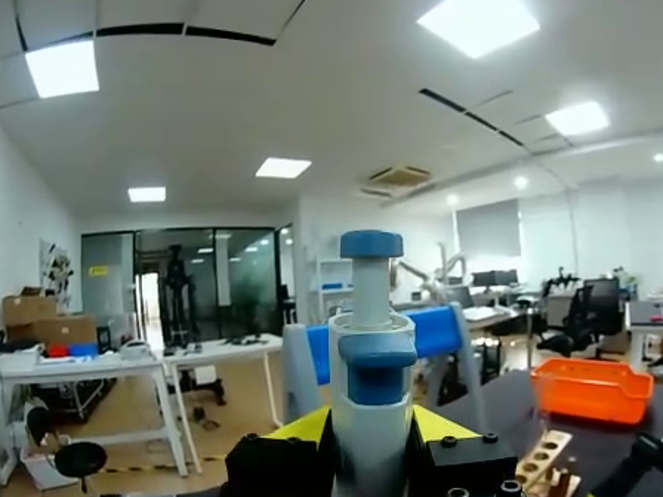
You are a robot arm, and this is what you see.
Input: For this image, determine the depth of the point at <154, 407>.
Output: 2.50 meters
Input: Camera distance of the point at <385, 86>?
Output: 2.33 meters
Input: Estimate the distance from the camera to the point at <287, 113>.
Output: 2.71 meters
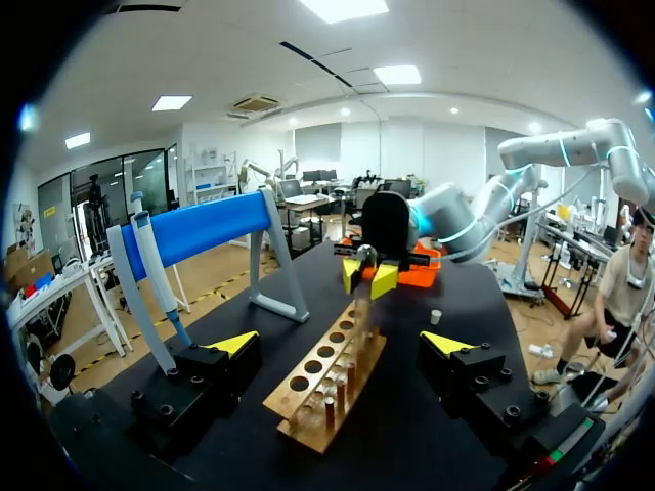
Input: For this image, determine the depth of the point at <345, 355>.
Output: 0.34 meters
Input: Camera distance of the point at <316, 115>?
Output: 4.23 meters
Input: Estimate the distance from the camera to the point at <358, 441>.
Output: 0.20 meters
